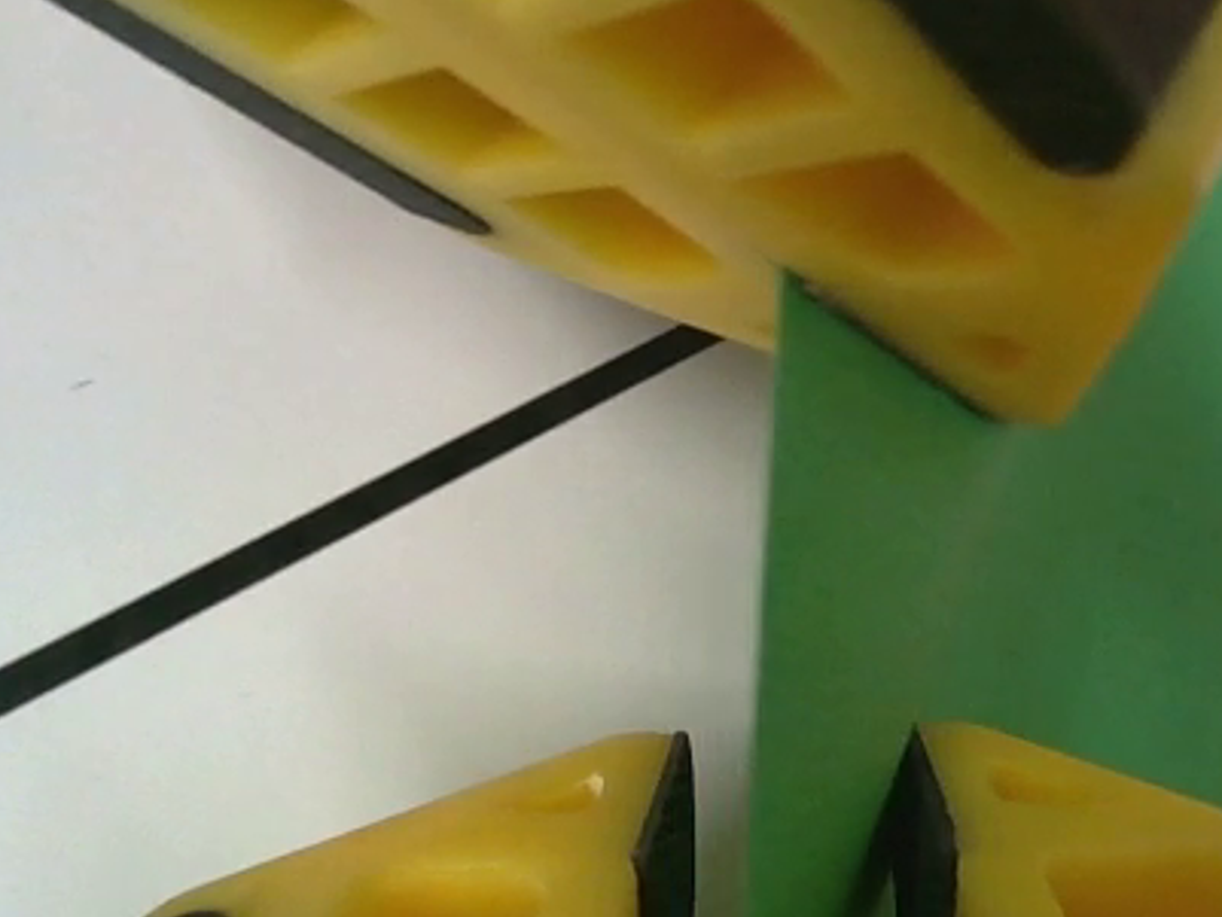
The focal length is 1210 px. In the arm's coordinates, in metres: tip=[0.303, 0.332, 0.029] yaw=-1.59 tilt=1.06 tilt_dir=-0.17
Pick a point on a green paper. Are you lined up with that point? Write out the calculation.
Green paper: pixel (1083, 589)
Where the gripper would land if it went straight down: (799, 795)
Error right in the image ≈ 0.031 m
Error up in the image ≈ 0.022 m
Image right, in the arm's axes = (cos(yaw), sin(yaw)) = (cos(-1.59), sin(-1.59)) = (-0.019, -1.000)
Image up, in the arm's axes = (-sin(yaw), cos(yaw)) = (1.000, -0.019)
Move = error right × image right + error up × image up = 0.031 × (-0.019, -1.000) + 0.022 × (1.000, -0.019) = (0.021, -0.031) m
Target = tip + move = (0.303, 0.332) + (0.021, -0.031) = (0.324, 0.301) m
Length of the move = √(0.021² + (-0.031)²) = 0.037 m
Lined up (within 0.02 m)? 0.037 ≥ 0.02, so no
